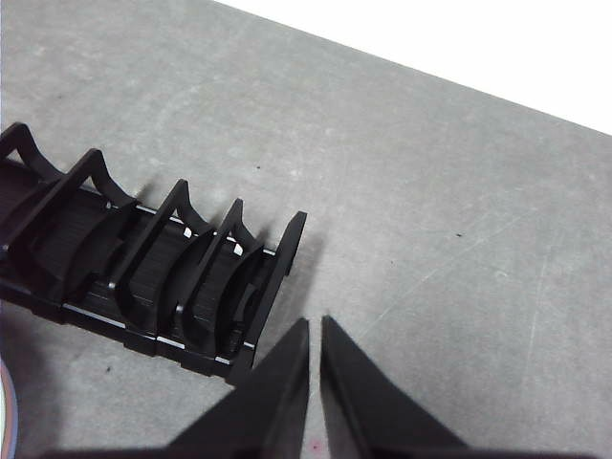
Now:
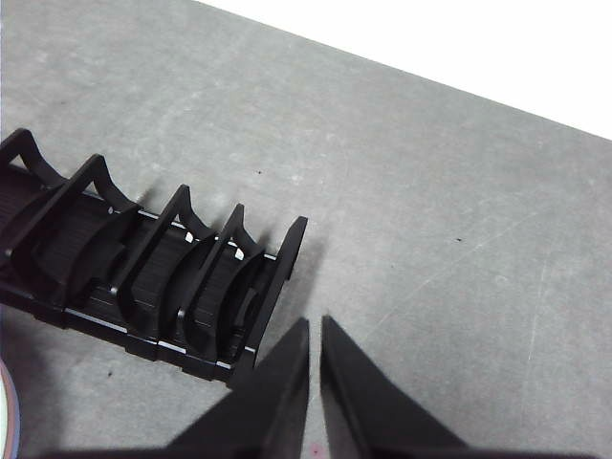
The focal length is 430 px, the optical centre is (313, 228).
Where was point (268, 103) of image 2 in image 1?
[267, 98]
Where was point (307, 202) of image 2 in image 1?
[306, 197]
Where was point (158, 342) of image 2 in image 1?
[156, 338]
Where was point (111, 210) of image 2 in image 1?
[109, 205]
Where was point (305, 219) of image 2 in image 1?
[304, 214]
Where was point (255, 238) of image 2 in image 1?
[254, 233]
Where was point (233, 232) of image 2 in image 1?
[232, 227]
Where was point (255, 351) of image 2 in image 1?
[254, 346]
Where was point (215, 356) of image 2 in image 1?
[214, 351]
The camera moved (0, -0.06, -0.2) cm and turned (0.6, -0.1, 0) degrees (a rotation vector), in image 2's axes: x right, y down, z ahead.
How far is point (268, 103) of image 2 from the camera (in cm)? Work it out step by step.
Same point in image 1: (267, 98)
Lens distortion: small
Without the rotation = (267, 98) rotated by (-0.6, 0.1, 0) degrees = (268, 103)
Parallax in x = 268 - 268 = 0 px, too small to triangulate
Depth ≈ 54.2 cm
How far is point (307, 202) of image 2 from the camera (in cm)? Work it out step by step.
Same point in image 1: (306, 197)
Lens distortion: small
Without the rotation = (306, 197) rotated by (-0.6, 0.1, 0) degrees = (307, 202)
Parallax in x = 307 - 307 = 0 px, too small to triangulate
Depth ≈ 45.4 cm
